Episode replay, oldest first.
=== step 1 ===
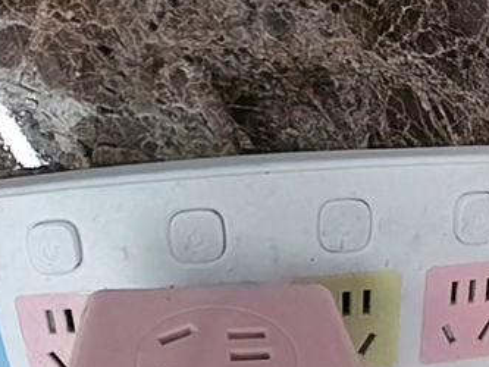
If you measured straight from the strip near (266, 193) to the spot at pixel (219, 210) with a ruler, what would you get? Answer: They're about 0.014m apart.
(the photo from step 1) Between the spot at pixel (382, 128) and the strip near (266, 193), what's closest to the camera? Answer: The strip near (266, 193) is in front.
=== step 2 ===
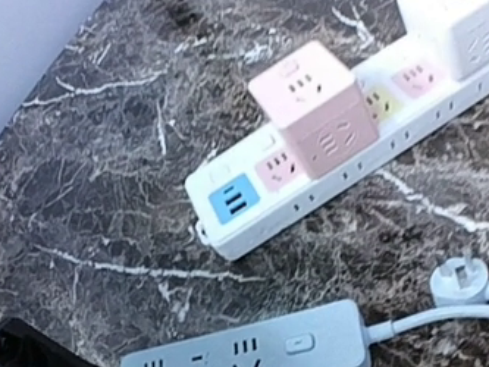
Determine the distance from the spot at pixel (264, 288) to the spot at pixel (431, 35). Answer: That's roughly 0.213m.
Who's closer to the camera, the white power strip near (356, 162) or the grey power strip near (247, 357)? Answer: Going with the grey power strip.
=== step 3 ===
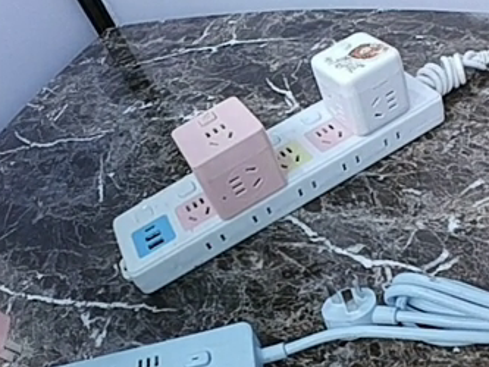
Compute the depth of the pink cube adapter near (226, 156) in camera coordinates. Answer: I'd estimate 0.354m.
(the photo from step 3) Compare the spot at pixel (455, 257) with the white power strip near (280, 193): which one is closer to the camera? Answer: Looks like the spot at pixel (455, 257).
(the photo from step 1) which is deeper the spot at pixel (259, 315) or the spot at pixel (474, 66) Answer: My answer is the spot at pixel (474, 66).
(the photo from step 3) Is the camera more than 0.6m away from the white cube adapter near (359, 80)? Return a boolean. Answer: False
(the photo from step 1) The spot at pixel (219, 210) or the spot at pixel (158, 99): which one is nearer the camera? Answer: the spot at pixel (219, 210)
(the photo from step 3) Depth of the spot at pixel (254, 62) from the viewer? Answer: Roughly 0.613m.
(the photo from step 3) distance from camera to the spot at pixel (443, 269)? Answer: Approximately 0.323m.
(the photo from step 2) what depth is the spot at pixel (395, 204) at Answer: Depth: 0.345m.
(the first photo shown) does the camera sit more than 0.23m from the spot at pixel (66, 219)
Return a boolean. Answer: False
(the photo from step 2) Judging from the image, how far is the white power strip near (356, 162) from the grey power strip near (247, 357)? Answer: About 0.155m.
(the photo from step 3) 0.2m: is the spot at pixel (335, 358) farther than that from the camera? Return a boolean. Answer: True
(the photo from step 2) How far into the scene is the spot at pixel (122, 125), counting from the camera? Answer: Maybe 0.551m.
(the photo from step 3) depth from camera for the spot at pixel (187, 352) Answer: 0.313m.
